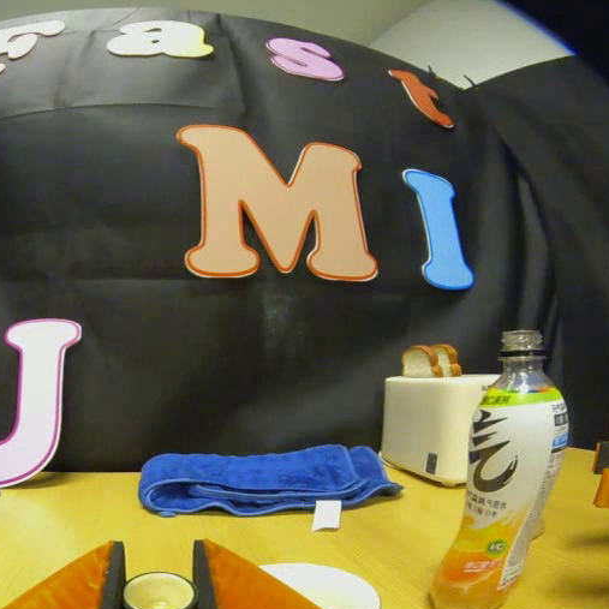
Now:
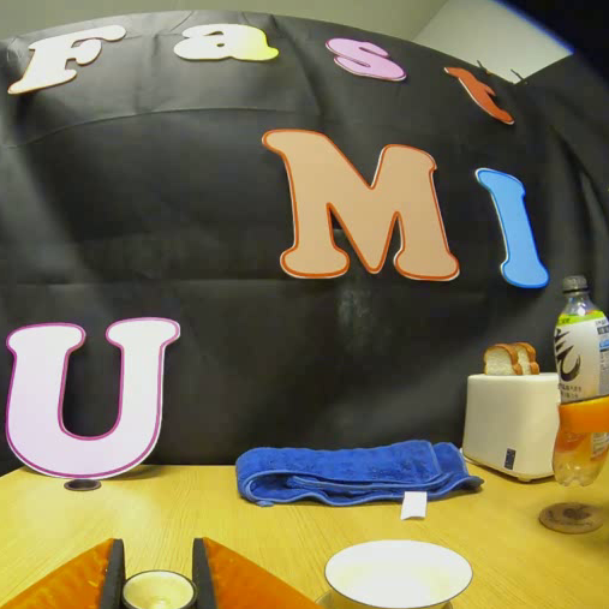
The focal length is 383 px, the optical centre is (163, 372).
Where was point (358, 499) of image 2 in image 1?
[266, 508]
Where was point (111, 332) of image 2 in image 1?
[10, 333]
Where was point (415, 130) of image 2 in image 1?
[343, 129]
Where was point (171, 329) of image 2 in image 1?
[72, 331]
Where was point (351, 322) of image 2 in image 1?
[261, 323]
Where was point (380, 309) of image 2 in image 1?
[291, 310]
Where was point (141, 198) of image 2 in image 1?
[47, 195]
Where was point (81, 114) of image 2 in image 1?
[0, 109]
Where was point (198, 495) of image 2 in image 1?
[99, 505]
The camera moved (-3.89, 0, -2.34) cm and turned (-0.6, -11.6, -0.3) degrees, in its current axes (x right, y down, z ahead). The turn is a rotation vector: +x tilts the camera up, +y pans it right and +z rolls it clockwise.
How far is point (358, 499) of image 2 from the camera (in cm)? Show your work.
Match in image 1: (266, 508)
Lens distortion: too large to triangulate
Depth by eye ≈ 40.4 cm
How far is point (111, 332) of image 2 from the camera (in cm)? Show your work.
Match in image 1: (10, 333)
Lens distortion: too large to triangulate
Depth by eye ≈ 66.6 cm
